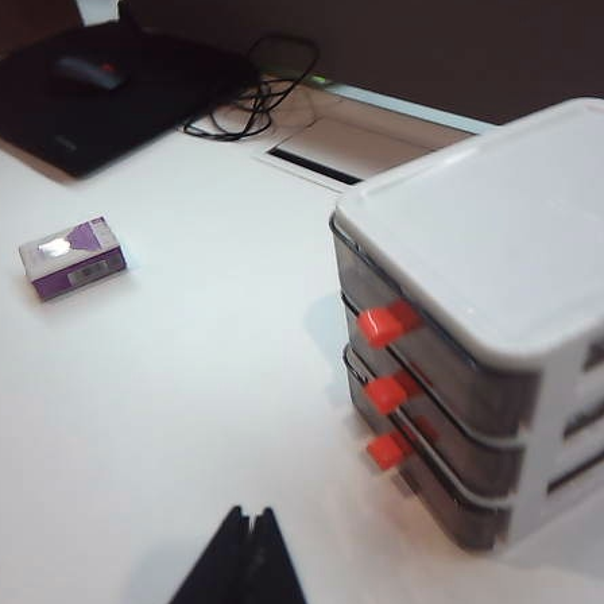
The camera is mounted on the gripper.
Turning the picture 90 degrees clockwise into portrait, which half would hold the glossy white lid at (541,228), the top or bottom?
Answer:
bottom
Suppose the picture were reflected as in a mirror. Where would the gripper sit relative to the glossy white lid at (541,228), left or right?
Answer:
right
